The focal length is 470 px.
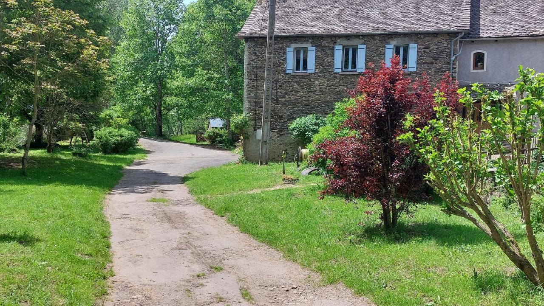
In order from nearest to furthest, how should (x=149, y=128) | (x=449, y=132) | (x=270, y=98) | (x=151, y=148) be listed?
1. (x=449, y=132)
2. (x=270, y=98)
3. (x=151, y=148)
4. (x=149, y=128)

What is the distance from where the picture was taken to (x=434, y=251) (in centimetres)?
748

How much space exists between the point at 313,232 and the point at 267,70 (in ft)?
52.1

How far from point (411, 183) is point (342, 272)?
2542mm

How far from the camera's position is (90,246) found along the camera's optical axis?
796cm

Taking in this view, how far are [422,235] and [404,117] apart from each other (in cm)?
220

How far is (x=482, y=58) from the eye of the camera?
77.4 feet

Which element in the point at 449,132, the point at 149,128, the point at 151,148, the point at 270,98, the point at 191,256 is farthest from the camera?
the point at 149,128

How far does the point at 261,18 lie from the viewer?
2547 cm

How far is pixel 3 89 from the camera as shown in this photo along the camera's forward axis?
18.2m

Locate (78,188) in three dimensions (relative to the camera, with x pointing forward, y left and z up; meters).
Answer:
(14.73, 6.07, -1.12)

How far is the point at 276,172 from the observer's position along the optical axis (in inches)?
765

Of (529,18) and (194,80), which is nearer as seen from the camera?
(529,18)

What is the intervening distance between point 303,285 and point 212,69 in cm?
3529

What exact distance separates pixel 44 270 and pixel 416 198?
6.16 meters

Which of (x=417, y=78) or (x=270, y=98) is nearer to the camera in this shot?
(x=417, y=78)

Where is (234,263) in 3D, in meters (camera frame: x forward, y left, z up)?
(7.55, 0.60, -1.78)

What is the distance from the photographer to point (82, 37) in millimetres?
19688

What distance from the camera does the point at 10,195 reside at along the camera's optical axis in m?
12.9

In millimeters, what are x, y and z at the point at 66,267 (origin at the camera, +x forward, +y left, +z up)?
(6609, 2901, -1610)

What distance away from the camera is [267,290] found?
251 inches

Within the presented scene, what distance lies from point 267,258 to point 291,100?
57.2 ft

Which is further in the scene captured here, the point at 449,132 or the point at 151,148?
the point at 151,148
